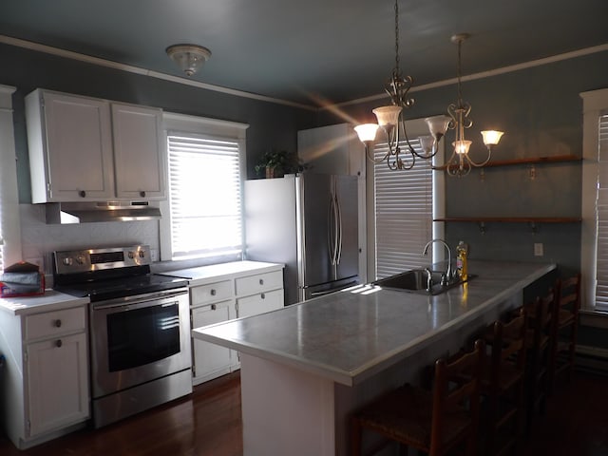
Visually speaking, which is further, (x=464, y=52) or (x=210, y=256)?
(x=210, y=256)

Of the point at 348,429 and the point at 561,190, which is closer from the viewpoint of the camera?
the point at 348,429

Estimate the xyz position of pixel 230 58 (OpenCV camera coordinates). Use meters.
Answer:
(-0.57, -1.31, 3.39)

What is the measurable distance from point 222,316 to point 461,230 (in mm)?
2327

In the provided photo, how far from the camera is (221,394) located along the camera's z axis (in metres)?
3.32

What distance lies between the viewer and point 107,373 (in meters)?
2.86

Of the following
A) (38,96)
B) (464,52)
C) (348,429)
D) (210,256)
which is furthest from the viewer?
(210,256)

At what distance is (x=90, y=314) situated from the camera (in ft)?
9.09

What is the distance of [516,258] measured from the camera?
3.85 meters

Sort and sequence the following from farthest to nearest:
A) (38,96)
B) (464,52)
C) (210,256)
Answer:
1. (210,256)
2. (464,52)
3. (38,96)

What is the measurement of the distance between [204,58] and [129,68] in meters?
0.72

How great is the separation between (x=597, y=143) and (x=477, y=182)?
0.95m

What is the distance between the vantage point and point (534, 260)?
3.76 meters

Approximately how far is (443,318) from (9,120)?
297 cm

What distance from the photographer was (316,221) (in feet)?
13.0

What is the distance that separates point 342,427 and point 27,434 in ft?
6.43

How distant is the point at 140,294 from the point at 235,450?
1.19 meters

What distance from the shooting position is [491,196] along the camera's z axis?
396 centimetres

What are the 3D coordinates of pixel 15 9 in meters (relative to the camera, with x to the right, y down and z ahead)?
(-1.63, -1.23, 2.47)

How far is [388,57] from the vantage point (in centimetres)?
343

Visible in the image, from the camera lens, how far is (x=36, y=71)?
3043 millimetres

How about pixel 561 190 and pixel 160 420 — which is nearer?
pixel 160 420

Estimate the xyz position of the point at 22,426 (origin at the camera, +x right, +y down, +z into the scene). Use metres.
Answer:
(-1.63, 1.15, 2.54)
